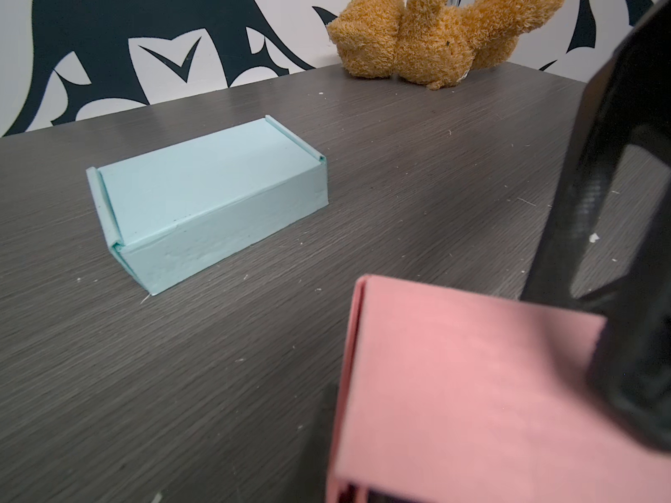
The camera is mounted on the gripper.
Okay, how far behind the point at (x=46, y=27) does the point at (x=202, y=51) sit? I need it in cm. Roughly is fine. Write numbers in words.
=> nine centimetres
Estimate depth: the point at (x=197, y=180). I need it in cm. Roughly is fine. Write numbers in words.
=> twenty-one centimetres
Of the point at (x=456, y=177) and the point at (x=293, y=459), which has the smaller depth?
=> the point at (x=293, y=459)
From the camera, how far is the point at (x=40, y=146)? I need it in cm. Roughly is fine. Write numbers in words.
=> thirty-four centimetres
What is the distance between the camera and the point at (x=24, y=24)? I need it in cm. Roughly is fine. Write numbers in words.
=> thirty-four centimetres
